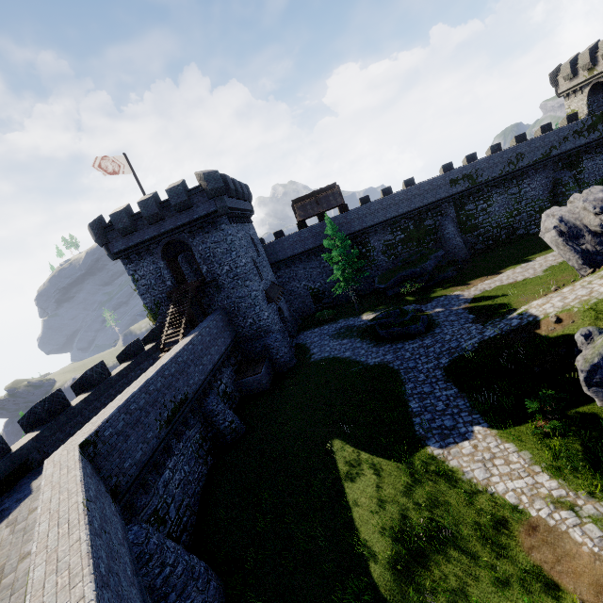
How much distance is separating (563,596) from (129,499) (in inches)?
544

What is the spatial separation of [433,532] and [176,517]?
10.9m

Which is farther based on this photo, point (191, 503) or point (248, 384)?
point (248, 384)

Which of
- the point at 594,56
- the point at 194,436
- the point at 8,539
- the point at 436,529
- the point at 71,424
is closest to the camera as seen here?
the point at 8,539

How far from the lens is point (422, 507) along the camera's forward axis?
10984 mm

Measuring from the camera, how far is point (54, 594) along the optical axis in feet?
16.0

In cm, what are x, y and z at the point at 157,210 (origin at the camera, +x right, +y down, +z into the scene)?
(-1108, -701, 2325)

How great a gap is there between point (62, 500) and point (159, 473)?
6.80m

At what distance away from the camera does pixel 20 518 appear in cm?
914

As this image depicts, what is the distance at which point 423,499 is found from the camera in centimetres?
1134

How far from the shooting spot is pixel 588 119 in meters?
32.6

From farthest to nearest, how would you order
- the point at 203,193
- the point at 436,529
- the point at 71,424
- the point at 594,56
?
1. the point at 594,56
2. the point at 203,193
3. the point at 71,424
4. the point at 436,529

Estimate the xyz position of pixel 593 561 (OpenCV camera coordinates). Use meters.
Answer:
(7.69, 6.84, 7.95)

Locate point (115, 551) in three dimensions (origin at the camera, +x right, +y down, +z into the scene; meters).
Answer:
(-4.32, 5.80, 7.00)

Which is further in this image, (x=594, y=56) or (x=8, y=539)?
(x=594, y=56)

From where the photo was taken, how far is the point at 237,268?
2514 cm

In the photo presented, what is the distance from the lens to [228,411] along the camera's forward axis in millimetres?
19234

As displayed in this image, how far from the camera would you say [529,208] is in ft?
117

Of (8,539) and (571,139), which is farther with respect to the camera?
(571,139)

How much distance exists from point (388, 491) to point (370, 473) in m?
1.10

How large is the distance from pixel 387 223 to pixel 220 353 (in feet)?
85.4

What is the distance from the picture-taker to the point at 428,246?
123 feet

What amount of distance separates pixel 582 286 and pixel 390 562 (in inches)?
603
